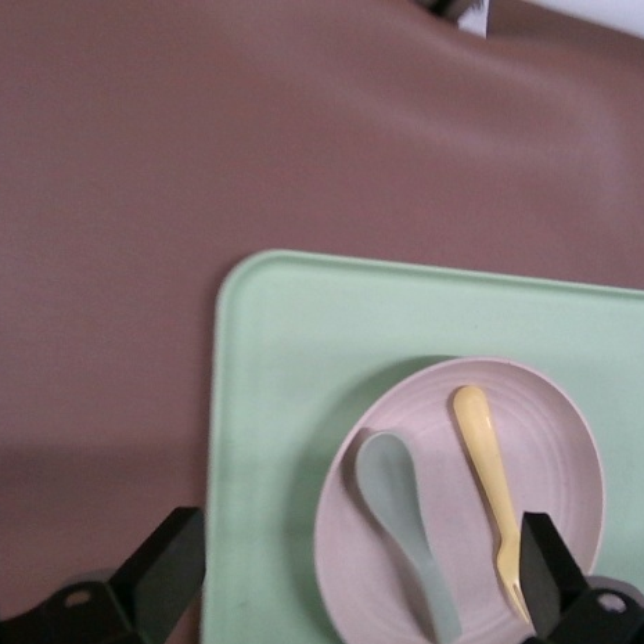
I need to know which of the fork @ (470,400) and the plate @ (547,443) is closer to the gripper fingertips. Reply in plain English.
Answer: Of the fork @ (470,400) and the plate @ (547,443), the one with less distance to the fingertips is the fork.
Say whether I should move up or down, in my camera's view, to point at the tray @ (319,333). Reply in plain English.
Answer: Going by the hand-eye camera, the hand must shift toward the tray @ (319,333) up.
Tell me whether the tray @ (319,333) sits left of the fingers.
Answer: Yes.
Where does the spoon @ (384,463) sit laterally compared with the fingertips (meters)? Reply in plain English.
Answer: Centering the tool tip on the spoon @ (384,463) calls for a sideways translation of 0.003 metres to the right.
In the direction the fingers point, how far is the spoon @ (384,463) ahead of the jaws (meters)? Reply in plain English.
Answer: The fingertips would draw level with the spoon @ (384,463) after a forward move of 0.143 metres.
What's the remaining forward stroke to the tray @ (319,333) (meters)? Reply in plain English.
Answer: The gripper's remaining advance to be level with the tray @ (319,333) is 0.142 metres.
